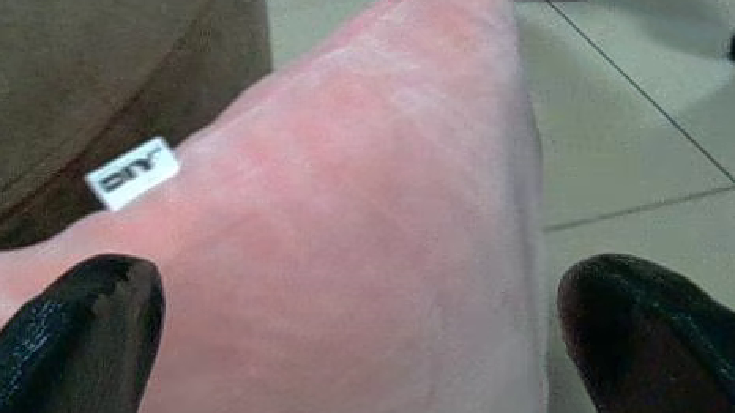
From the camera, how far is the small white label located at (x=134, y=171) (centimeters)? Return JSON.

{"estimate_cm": 23}

